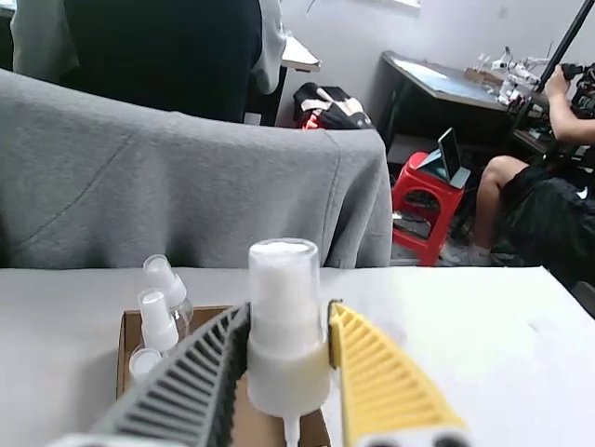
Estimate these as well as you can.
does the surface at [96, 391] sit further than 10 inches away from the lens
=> Yes
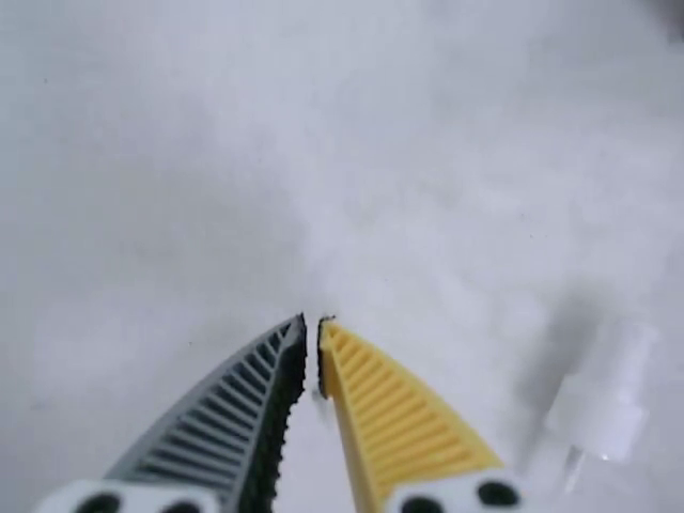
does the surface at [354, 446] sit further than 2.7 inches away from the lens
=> Yes
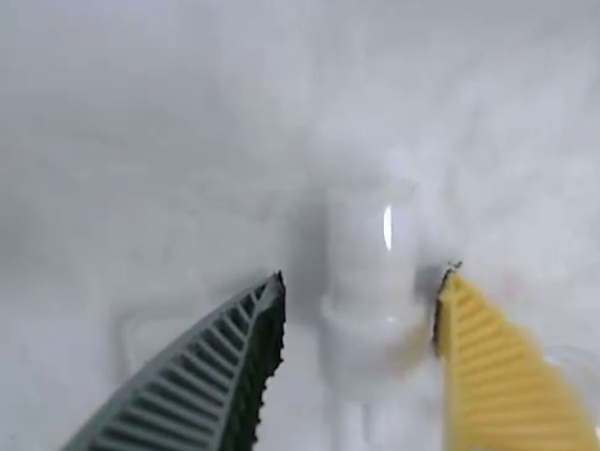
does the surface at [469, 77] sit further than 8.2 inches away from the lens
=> No
